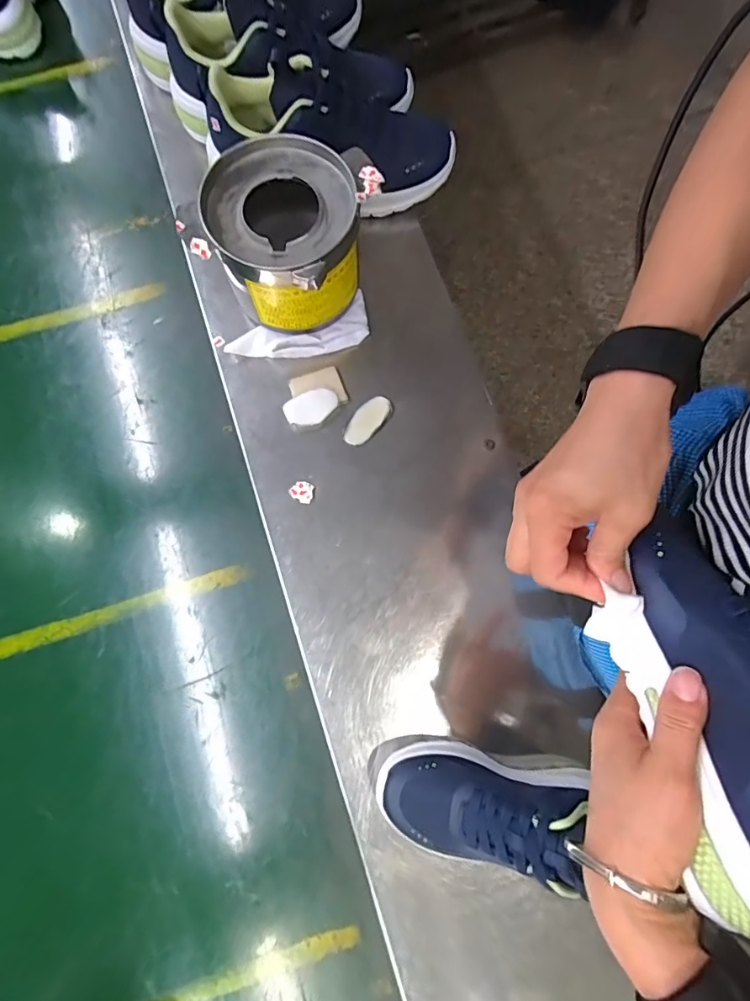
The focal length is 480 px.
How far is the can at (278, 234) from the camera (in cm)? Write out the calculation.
Endpoints: (280, 134), (280, 333)
True span ~ 20.1 cm
Apparent span = 333 - 134 = 199 px
Depth = focal length * true span / apparent span = 480 * 20.1 / 199 = 48.5 cm
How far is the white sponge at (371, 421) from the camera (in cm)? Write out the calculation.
Endpoints: (388, 398), (346, 443)
True span ~ 6.5 cm
Apparent span = sqrt((388 - 346)**2 + (443 - 398)**2) = 62 px
Depth = focal length * true span / apparent span = 480 * 6.5 / 62 = 50.3 cm
